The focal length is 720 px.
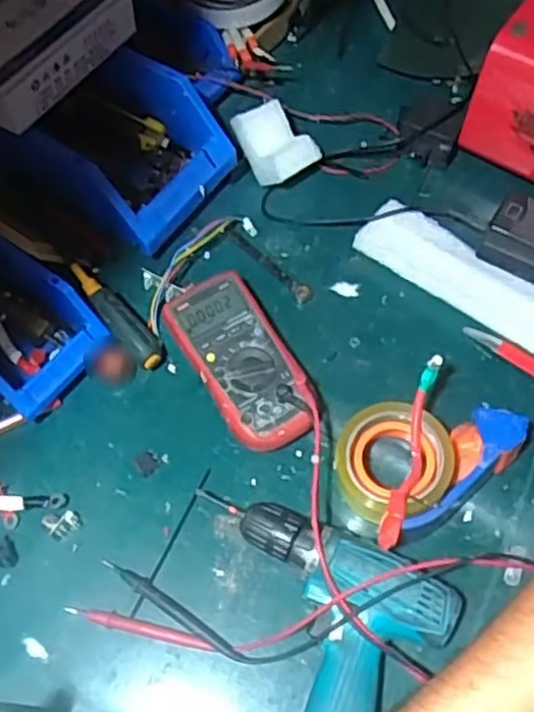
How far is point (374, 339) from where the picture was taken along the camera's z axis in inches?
28.27

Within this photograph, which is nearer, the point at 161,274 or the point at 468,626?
the point at 468,626

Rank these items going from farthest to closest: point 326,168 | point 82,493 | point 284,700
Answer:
point 326,168 > point 82,493 > point 284,700

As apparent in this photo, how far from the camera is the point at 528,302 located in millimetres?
726

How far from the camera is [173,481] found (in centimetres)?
65.6

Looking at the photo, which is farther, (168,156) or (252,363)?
(168,156)

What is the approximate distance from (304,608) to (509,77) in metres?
0.559

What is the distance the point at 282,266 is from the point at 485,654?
461mm

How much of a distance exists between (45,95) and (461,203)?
0.446 metres

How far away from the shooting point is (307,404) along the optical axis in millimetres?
635

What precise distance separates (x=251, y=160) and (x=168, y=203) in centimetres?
11.1

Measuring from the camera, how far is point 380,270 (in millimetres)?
747

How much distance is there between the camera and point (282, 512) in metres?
0.610

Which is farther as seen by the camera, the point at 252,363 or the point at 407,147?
the point at 407,147

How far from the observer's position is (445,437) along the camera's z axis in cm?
62.4

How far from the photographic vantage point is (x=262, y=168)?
0.765m

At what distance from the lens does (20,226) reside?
71.8 centimetres

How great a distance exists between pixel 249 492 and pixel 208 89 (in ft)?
1.505

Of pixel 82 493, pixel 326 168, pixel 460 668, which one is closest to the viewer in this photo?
pixel 460 668

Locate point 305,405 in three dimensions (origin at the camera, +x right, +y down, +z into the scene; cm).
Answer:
(3.4, 4.4, 63.4)

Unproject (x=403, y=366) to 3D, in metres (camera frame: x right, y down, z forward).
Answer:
(0.132, 0.010, 0.701)

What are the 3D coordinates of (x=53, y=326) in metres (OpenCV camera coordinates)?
(-0.209, -0.029, 0.704)

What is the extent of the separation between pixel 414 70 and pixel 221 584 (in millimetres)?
632
